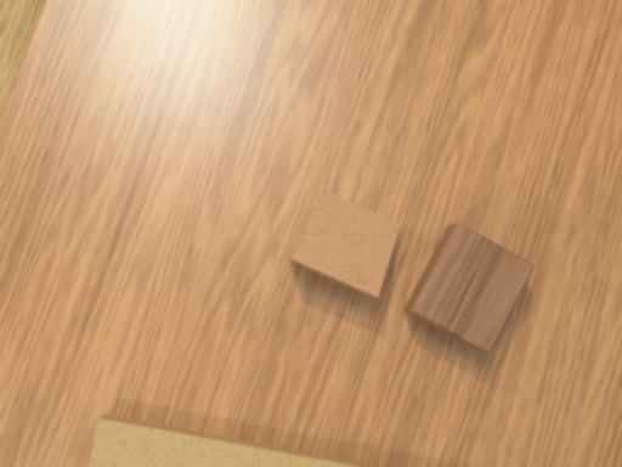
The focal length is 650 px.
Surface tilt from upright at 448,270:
90°
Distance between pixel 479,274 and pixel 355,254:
7.0 cm
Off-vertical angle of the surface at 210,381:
90°
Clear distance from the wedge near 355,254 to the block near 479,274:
2.1 cm
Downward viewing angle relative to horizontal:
84°
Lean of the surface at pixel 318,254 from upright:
58°
